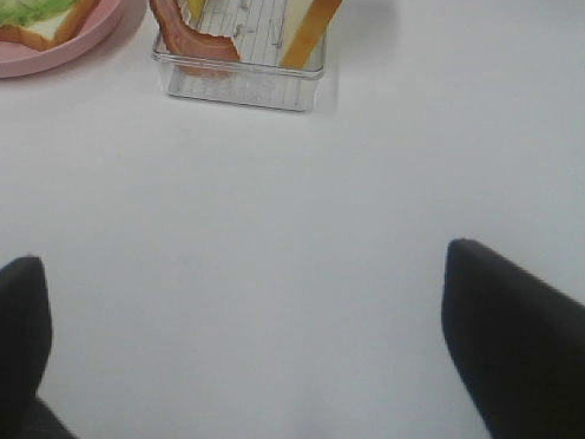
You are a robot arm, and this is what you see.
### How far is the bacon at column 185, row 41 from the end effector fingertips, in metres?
Around 0.364 m to the bacon at column 185, row 41.

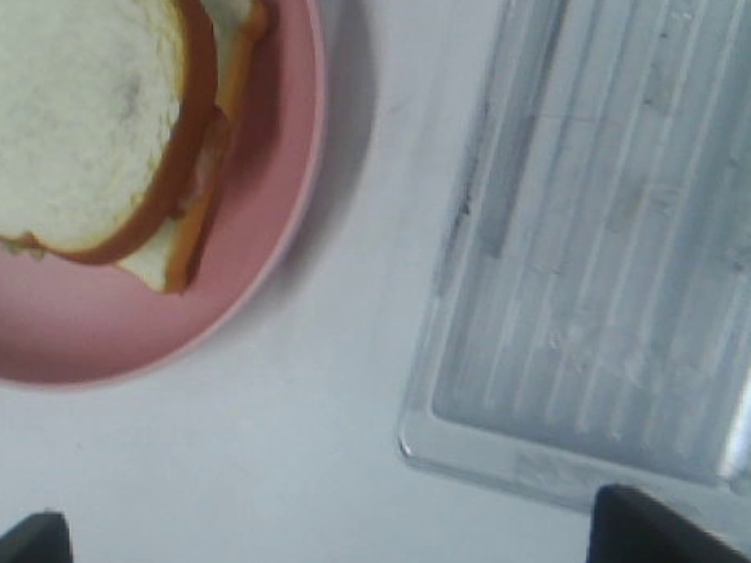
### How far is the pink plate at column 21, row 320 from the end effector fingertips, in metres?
Around 0.229 m to the pink plate at column 21, row 320.

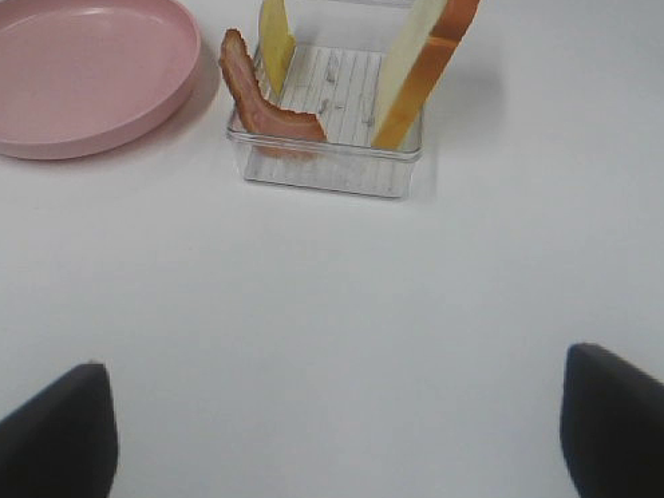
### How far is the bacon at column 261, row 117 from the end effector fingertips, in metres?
Around 0.364 m to the bacon at column 261, row 117.

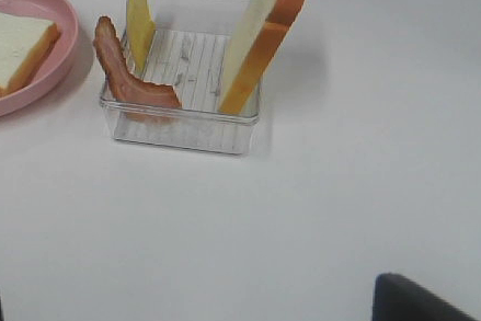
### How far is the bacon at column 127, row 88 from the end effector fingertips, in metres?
Around 0.364 m to the bacon at column 127, row 88.

